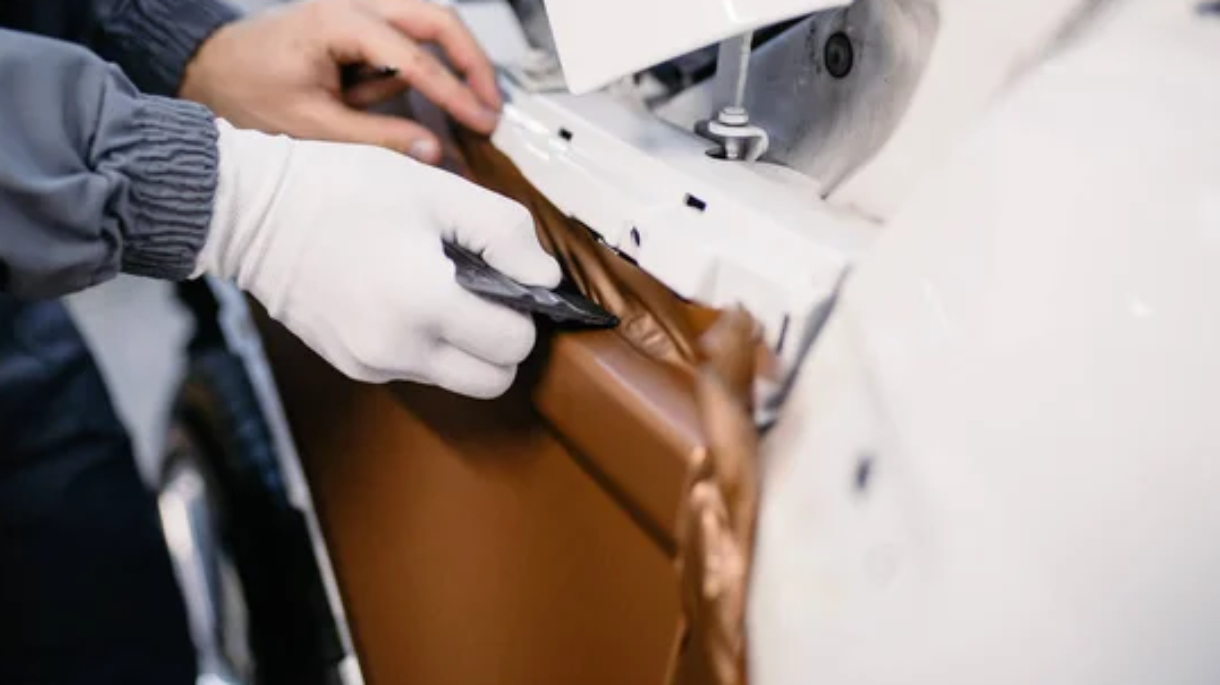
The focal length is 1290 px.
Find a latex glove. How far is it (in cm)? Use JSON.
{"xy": [375, 257], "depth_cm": 62.8}
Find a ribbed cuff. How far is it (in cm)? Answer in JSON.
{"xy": [171, 189], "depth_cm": 63.1}
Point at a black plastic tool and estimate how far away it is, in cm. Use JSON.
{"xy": [527, 296], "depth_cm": 60.3}
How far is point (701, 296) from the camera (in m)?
0.571
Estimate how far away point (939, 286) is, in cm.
48.7
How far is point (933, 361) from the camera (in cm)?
48.0
